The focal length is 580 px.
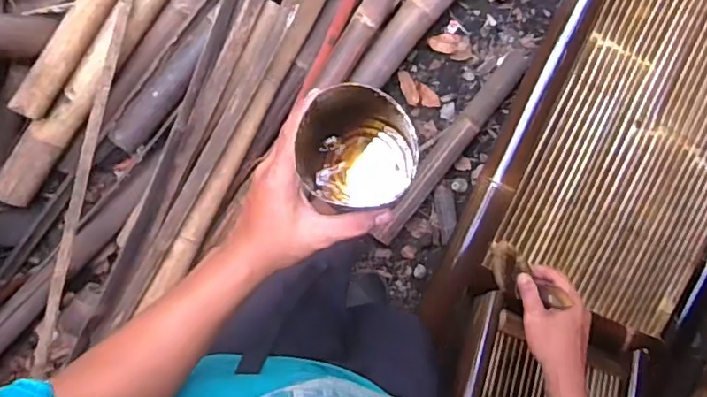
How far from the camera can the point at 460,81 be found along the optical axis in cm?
140.6

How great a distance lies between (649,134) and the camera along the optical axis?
1.08m

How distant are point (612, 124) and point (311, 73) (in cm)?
65.3

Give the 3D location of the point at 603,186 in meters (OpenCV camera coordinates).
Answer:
(0.499, -0.025, 1.102)

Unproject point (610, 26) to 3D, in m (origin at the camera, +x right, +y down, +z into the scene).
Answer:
(0.481, -0.324, 1.028)

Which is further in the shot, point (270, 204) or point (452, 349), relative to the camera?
point (452, 349)

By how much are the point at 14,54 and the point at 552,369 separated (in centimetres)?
111.6

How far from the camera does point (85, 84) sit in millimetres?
1218

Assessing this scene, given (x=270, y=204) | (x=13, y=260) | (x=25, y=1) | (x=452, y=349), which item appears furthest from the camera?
(x=13, y=260)

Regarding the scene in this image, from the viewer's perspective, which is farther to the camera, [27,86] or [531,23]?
[531,23]

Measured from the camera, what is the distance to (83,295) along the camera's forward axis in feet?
4.63

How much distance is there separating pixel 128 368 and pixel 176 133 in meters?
0.86

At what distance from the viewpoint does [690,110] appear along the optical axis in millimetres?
1066

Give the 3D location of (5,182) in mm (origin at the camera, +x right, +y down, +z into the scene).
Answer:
(-685, -33, 1275)

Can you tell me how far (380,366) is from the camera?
0.83 m

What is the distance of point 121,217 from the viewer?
140.9cm

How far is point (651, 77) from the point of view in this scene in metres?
1.06

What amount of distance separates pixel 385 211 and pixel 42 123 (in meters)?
0.99

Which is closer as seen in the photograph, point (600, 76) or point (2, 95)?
point (600, 76)

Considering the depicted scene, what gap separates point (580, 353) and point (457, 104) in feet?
2.90

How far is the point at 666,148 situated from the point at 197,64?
3.176 ft

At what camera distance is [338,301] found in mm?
847

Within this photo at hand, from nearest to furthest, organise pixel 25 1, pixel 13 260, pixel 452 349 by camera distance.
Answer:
1. pixel 452 349
2. pixel 25 1
3. pixel 13 260
